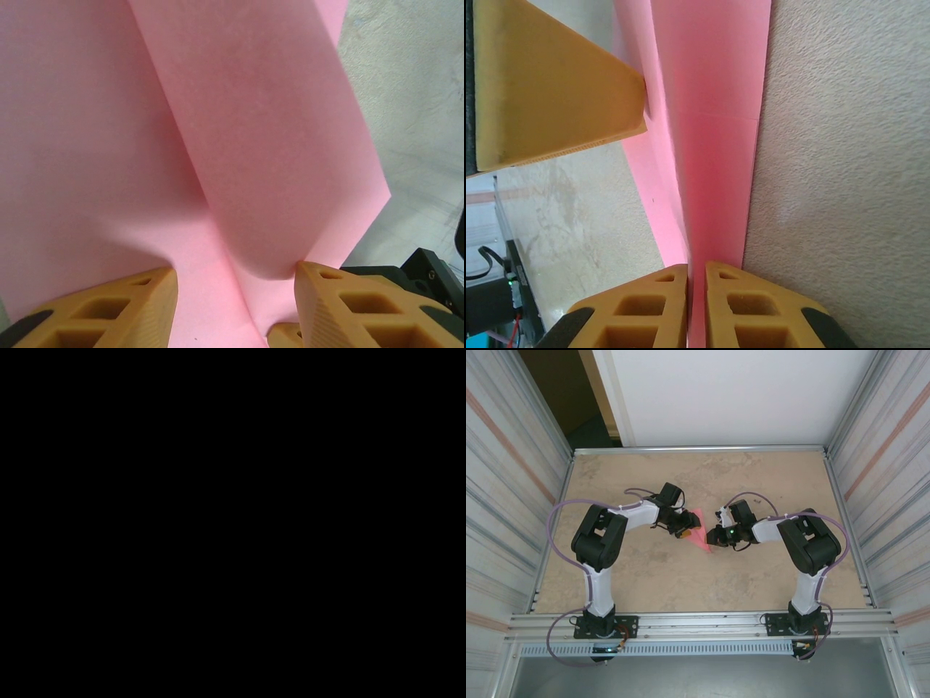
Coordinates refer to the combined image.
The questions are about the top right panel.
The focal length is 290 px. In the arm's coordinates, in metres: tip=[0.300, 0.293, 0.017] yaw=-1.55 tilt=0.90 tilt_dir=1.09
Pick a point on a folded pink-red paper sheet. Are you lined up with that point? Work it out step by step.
Folded pink-red paper sheet: at (713, 109)
Where the gripper would land if it went straight down: (698, 275)
Gap right in the picture ≈ 0.004 m
Gap up in the picture ≈ 0.053 m
Picture right, in the arm's axes = (cos(yaw), sin(yaw)) = (cos(-1.55), sin(-1.55)) = (0.021, -1.000)
Picture up, in the arm's axes = (-sin(yaw), cos(yaw)) = (1.000, 0.021)
Move = gap right * picture right + gap up * picture up = 0.004 * (0.021, -1.000) + 0.053 * (1.000, 0.021) = (0.053, -0.003) m
New position = tip + move = (0.300, 0.293) + (0.053, -0.003) = (0.353, 0.290) m
Distance to move = sqrt(0.053^2 + (-0.003)^2) = 0.053 m
Lined up (within 0.02 m)? 0.053 >= 0.02, so no
